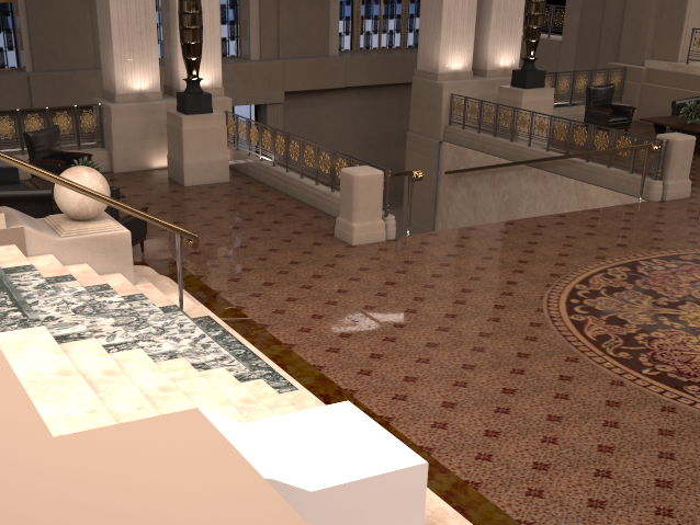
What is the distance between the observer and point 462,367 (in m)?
8.06

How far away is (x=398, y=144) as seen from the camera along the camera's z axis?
26128mm

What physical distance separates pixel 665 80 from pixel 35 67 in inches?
494

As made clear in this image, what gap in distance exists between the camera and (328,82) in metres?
23.9

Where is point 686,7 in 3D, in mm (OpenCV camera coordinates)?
(6125, -4565, 19259)

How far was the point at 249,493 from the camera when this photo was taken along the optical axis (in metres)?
4.16

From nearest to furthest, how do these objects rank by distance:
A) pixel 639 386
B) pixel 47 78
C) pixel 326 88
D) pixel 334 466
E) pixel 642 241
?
pixel 334 466, pixel 639 386, pixel 642 241, pixel 47 78, pixel 326 88

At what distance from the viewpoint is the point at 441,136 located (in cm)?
1780

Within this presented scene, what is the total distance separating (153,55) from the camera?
15.2m

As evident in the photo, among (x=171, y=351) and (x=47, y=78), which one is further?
(x=47, y=78)

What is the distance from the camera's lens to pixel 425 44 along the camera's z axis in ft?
59.2

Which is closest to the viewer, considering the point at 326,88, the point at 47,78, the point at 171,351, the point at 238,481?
the point at 238,481

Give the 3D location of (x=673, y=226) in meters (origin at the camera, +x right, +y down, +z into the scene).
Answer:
(3.98, -0.41, 12.48)

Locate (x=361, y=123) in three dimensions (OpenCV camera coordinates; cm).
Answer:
(26, -343, 2541)

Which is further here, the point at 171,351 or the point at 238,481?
the point at 171,351

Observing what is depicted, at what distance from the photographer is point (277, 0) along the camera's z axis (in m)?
23.2

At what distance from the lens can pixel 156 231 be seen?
11873mm

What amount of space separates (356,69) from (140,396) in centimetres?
1964

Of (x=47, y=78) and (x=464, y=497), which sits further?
(x=47, y=78)

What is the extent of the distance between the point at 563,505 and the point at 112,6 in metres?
11.2

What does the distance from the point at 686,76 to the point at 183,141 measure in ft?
32.8

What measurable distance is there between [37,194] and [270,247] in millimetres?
2680

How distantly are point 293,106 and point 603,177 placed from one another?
447 inches
